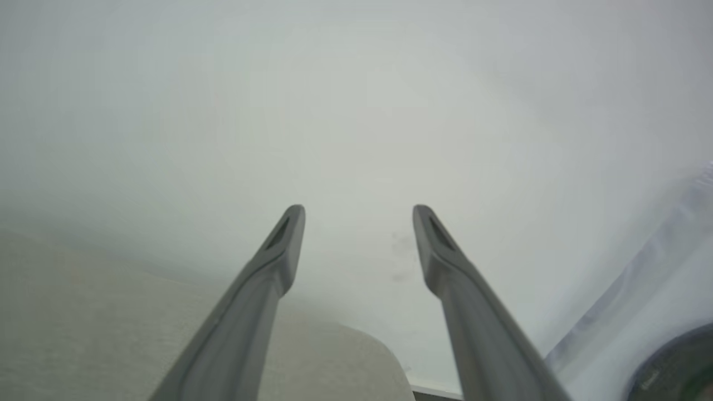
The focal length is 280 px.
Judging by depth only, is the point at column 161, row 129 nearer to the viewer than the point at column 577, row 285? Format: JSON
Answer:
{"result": true}
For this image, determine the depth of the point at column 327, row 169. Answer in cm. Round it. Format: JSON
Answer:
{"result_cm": 50}
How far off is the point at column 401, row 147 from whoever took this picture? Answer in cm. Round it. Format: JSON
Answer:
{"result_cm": 50}
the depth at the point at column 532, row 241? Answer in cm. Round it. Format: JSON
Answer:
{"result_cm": 58}
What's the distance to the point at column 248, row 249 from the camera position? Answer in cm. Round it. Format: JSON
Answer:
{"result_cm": 55}
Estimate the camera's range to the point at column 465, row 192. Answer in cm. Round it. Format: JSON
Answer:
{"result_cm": 53}
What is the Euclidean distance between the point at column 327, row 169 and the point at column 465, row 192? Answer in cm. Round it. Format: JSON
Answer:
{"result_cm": 27}
